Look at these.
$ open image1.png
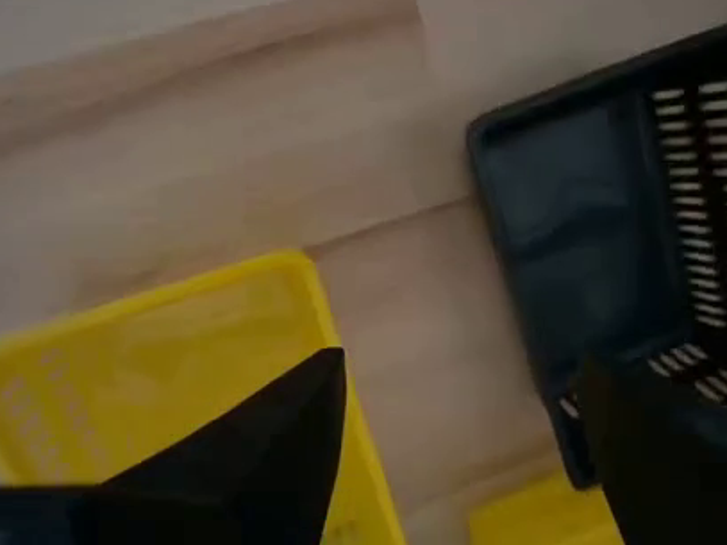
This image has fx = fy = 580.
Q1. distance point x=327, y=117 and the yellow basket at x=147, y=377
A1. around 12.9 cm

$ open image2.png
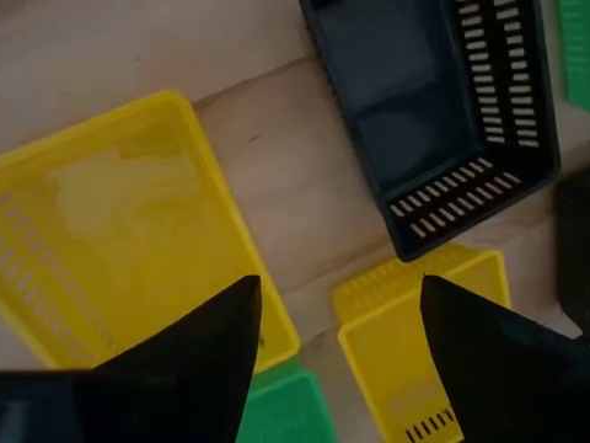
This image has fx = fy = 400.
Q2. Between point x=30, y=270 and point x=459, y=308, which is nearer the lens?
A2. point x=459, y=308

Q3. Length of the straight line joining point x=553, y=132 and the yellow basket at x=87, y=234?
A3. around 27.1 cm

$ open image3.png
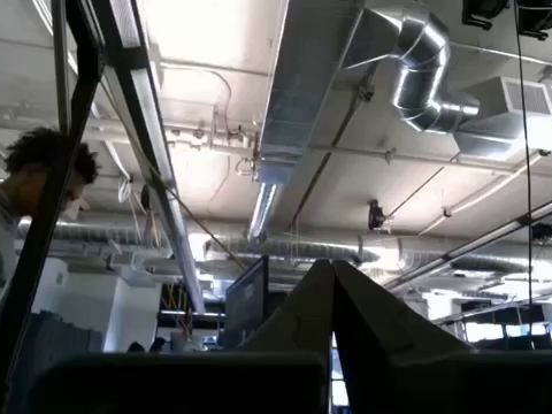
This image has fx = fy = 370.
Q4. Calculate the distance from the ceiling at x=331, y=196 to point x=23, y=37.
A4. around 251.2 cm

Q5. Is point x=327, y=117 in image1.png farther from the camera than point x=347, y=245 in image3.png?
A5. no

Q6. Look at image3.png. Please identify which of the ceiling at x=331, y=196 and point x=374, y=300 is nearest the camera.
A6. point x=374, y=300

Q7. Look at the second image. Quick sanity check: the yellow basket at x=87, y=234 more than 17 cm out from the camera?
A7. yes

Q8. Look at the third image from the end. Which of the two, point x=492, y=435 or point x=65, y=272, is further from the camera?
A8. point x=492, y=435

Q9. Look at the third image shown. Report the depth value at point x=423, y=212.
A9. around 361.2 cm

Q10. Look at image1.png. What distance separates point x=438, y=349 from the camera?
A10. around 26.4 cm

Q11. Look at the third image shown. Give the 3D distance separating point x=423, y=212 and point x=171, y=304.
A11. around 319.6 cm

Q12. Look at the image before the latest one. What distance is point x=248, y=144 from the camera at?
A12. around 23.6 cm

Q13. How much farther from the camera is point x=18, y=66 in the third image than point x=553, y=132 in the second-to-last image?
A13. 224.9 cm

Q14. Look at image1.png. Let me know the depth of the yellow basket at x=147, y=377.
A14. around 24.6 cm

